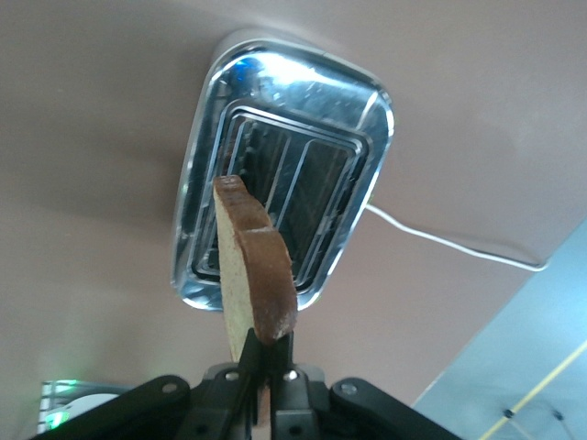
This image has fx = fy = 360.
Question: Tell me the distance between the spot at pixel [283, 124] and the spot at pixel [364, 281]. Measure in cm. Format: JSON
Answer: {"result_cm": 40.5}

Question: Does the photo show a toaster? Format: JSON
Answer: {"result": true}

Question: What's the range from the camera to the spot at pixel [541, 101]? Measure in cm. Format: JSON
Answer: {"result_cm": 48.6}

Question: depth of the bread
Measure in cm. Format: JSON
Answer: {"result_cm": 14.6}

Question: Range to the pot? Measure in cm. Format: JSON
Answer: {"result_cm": null}

